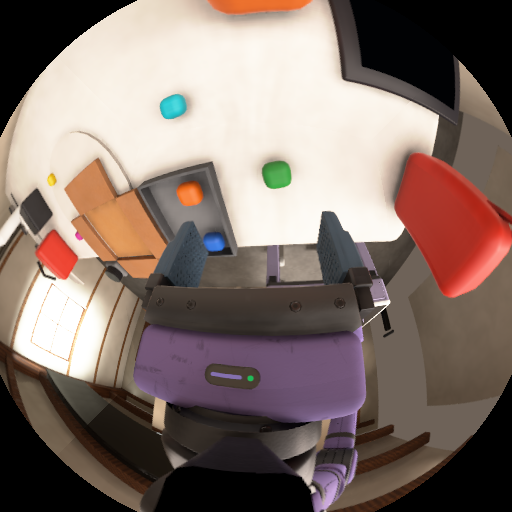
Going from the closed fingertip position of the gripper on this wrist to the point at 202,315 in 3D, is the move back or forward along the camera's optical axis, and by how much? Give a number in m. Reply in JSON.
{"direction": "back", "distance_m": 0.067}

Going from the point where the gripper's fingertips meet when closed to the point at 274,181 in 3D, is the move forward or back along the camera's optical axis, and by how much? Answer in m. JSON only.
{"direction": "forward", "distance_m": 0.080}

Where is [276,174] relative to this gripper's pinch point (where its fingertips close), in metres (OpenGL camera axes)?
(0.025, 0.088, -0.071)

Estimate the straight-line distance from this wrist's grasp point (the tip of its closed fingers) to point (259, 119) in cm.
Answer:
16.0

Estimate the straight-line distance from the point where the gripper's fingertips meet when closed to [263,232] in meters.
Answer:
0.19

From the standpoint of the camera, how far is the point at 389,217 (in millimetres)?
257

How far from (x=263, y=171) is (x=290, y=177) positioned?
0.04 meters

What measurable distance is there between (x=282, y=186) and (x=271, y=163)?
3.5 centimetres

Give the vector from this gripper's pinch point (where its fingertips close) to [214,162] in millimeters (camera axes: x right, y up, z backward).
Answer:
(-62, 119, -87)

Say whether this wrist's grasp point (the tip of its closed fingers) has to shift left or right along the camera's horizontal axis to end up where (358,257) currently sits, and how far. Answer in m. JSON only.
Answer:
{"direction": "right", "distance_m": 0.053}

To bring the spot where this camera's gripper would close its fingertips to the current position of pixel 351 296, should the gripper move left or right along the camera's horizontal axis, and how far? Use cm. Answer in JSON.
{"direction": "right", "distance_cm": 3.7}

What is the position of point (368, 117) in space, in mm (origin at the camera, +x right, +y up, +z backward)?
(151, 186, -138)

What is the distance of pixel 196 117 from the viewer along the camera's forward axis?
163mm

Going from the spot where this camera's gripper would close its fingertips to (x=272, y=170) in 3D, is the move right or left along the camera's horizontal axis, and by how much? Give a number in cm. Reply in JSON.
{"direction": "right", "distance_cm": 2.0}

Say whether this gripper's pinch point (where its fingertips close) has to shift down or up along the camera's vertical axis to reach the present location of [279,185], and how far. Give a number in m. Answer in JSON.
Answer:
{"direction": "up", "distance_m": 0.078}

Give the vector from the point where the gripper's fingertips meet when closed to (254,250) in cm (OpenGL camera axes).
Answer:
(-1.7, 4.0, -165.3)

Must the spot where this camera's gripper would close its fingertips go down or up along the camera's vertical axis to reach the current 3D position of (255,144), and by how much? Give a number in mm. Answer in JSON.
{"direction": "up", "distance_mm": 133}

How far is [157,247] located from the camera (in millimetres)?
334

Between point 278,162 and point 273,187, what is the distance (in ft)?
0.12

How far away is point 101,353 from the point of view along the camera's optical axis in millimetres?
1882
